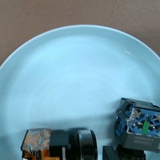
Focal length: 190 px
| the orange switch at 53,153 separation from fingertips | 6 millimeters |
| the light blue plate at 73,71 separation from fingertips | 75 millimeters |
